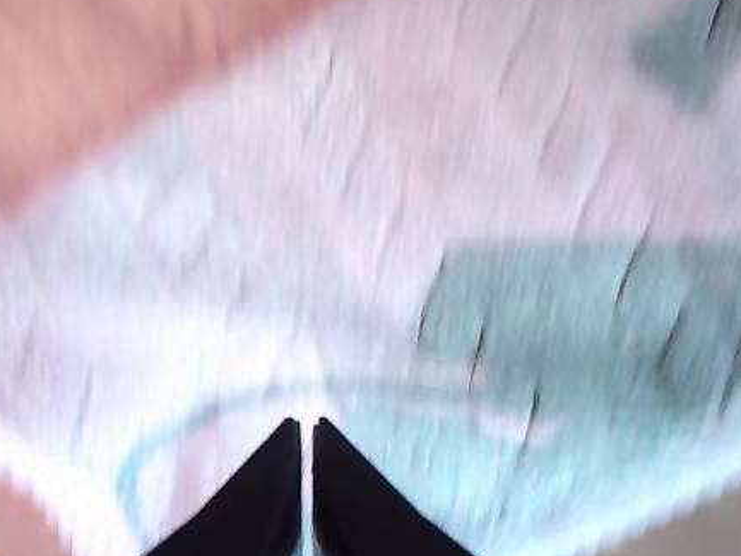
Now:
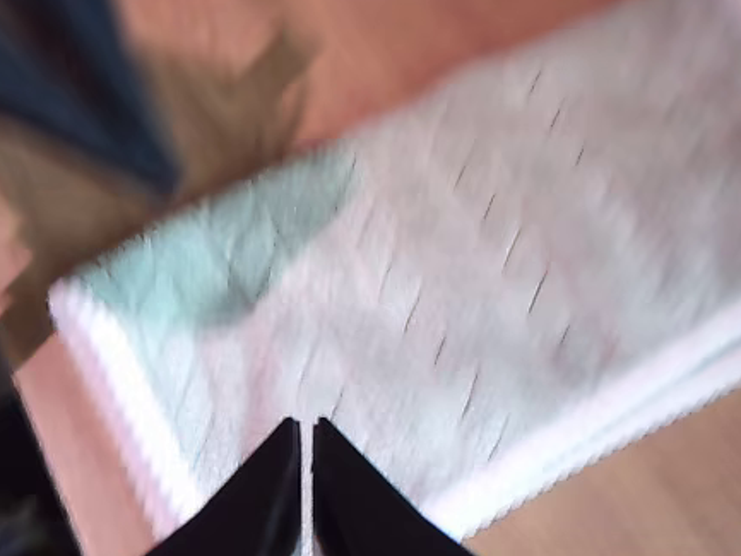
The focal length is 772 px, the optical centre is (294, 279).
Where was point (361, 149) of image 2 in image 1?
[344, 32]
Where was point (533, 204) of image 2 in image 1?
[633, 104]
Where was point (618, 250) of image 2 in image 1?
out of view
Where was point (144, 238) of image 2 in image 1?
[32, 216]
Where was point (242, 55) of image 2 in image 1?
out of view
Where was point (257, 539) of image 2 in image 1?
on the gripper
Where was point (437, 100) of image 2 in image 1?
out of view
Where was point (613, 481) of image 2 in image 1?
[733, 547]
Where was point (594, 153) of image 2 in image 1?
out of view
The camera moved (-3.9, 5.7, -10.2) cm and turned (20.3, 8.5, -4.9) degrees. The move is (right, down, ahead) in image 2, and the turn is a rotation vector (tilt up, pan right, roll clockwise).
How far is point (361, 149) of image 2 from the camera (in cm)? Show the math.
Match in image 1: (344, 32)
Lens distortion: small
Without the rotation = (344, 32) rotated by (-20.3, -8.5, 4.9) degrees = (237, 314)
Parallax in y = 314 − 149 = 165 px
Pixels from centre = 314 − 279 = 35 px
Depth = (focal length × move down − pixels from centre × move ahead) ÷ parallax = (772 × 5.7 − 35 × (-10.2)) ÷ 165 = (4400.4 − (-357)) ÷ 165 = 4757.4 ÷ 165 = 28.8 cm
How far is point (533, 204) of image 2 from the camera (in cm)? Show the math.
Match in image 1: (633, 104)
Lens distortion: small
Without the rotation = (633, 104) rotated by (-20.3, -8.5, 4.9) degrees = (502, 406)
Parallax in y = 406 − 204 = 202 px
Pixels from centre = 406 − 279 = 127 px
Depth = (focal length × move down − pixels from centre × move ahead) ÷ parallax = (772 × 5.7 − 127 × (-10.2)) ÷ 202 = (4400.4 − (-1295.4)) ÷ 202 = 5695.8 ÷ 202 = 28.2 cm
